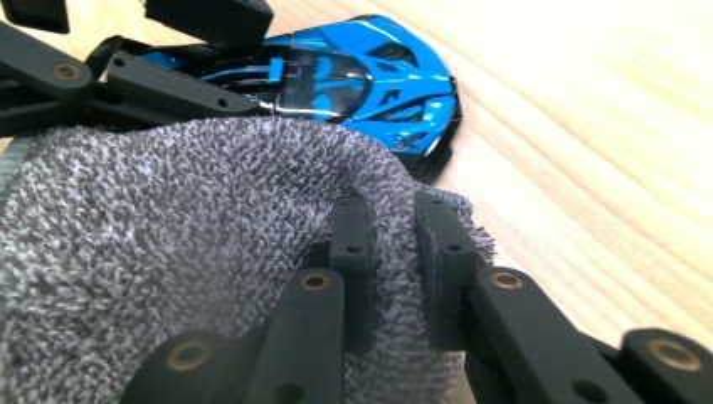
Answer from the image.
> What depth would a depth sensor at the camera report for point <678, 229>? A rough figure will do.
Looks like 111mm.
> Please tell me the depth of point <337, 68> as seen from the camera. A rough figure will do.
Depth: 132mm.
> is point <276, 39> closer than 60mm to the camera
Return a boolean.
False
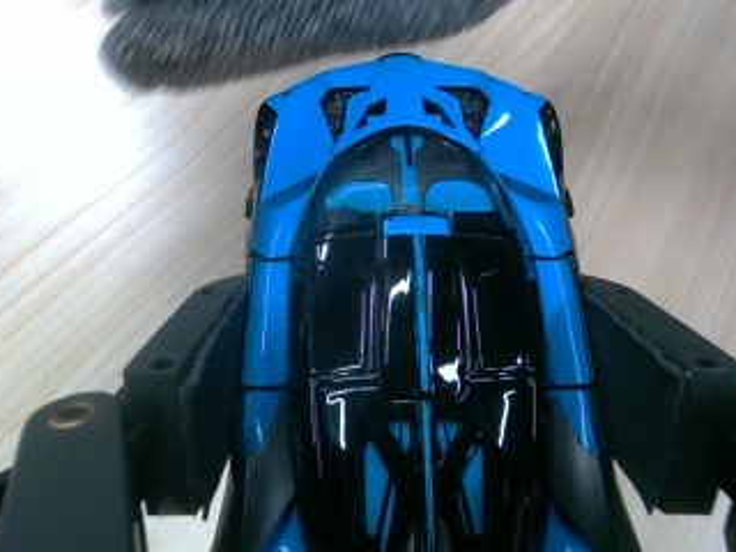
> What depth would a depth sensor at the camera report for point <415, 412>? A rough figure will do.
Looks like 74mm.
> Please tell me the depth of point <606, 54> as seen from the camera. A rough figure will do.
Depth: 263mm.
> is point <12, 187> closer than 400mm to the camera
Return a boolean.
True
